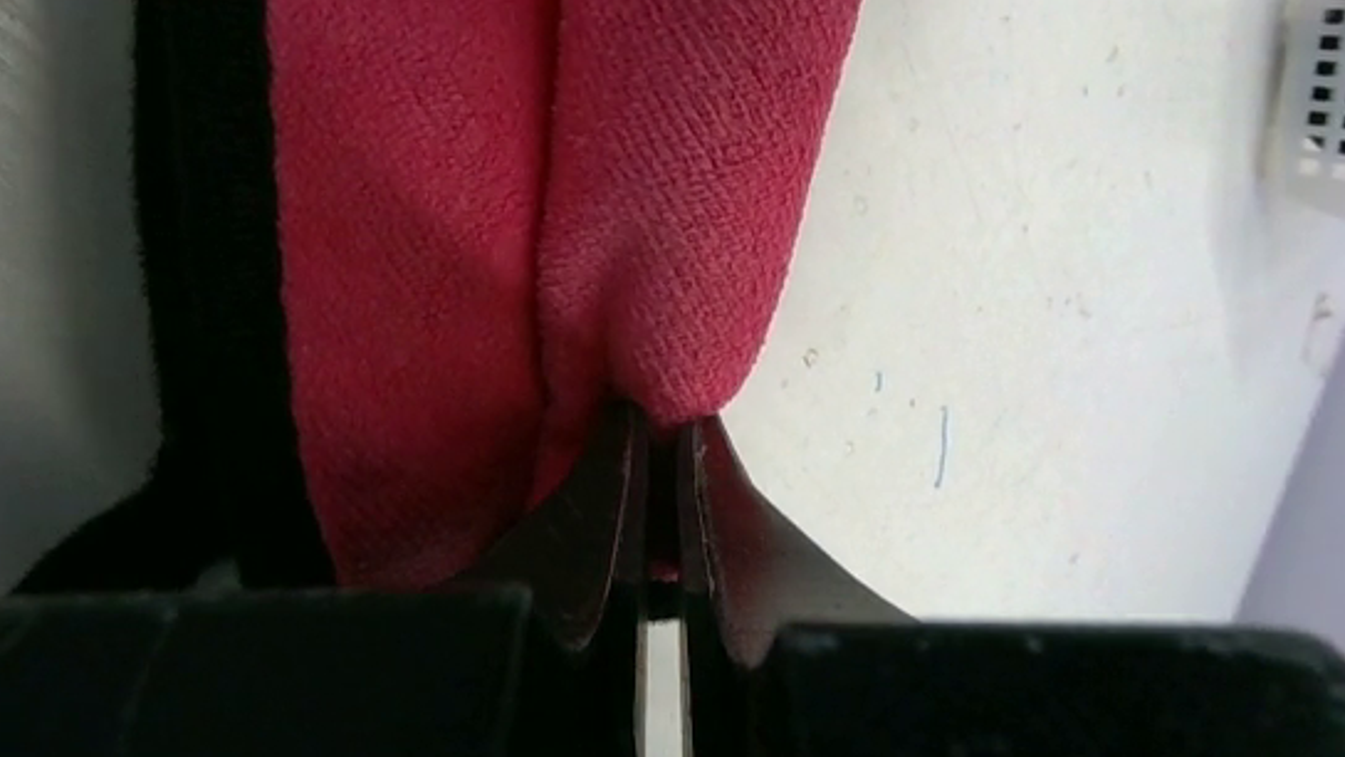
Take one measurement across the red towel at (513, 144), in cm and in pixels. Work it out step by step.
Physical span: about 6.9 cm
Endpoints: (278, 144), (817, 144)
Span in pixels = 817 - 278 = 539 px
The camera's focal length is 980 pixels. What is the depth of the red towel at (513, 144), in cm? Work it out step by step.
Depth = focal length * physical span / span in pixels = 980 * 6.9 / 539 = 12.5 cm
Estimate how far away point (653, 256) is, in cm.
13.0
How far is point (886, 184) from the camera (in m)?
0.223
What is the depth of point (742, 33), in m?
0.123
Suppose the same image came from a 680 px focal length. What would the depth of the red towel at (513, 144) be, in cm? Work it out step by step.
Depth = focal length * physical span / span in pixels = 680 * 6.9 / 539 = 8.7 cm
